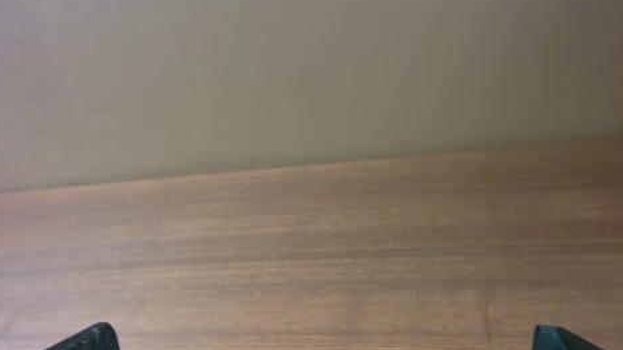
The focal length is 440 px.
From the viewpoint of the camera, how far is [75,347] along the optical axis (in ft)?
0.261

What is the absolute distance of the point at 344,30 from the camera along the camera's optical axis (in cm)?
56.4

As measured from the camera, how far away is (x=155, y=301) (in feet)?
1.377

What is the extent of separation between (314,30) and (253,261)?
30.9cm

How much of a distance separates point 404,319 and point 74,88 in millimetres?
586

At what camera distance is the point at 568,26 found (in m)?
0.519

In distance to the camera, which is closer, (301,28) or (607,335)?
(607,335)

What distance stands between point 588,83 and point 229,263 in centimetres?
49.9

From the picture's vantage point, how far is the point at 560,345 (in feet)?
0.267

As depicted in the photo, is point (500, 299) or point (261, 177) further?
point (261, 177)

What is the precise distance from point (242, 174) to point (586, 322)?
478mm

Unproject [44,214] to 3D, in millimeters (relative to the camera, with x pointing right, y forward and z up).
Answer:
(-390, 648, -58)

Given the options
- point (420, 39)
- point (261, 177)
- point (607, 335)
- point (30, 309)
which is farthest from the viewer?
point (261, 177)

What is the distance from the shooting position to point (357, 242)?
448 mm

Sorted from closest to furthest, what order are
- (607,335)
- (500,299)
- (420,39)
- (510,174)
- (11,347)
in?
1. (607,335)
2. (500,299)
3. (11,347)
4. (510,174)
5. (420,39)

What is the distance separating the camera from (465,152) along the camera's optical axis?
1.945 feet

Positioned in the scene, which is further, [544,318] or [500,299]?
[500,299]

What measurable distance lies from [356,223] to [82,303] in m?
0.291

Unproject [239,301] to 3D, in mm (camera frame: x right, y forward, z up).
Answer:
(-65, 398, -116)

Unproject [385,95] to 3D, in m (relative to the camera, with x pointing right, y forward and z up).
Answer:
(0.102, 0.593, 0.109)

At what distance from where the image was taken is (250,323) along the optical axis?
0.368 m

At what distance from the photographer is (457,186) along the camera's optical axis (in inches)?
20.24

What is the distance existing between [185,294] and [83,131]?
401 mm
